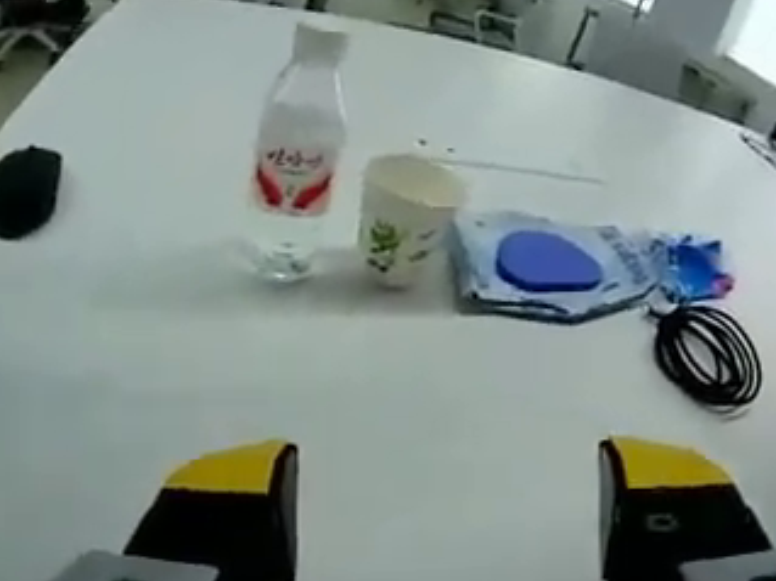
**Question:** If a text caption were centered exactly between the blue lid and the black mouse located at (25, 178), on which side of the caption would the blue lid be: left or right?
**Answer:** right

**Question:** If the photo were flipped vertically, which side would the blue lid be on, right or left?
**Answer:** right

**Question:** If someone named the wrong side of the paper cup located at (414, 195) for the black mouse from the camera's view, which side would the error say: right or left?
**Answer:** right

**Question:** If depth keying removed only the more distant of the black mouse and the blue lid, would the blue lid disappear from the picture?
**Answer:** yes

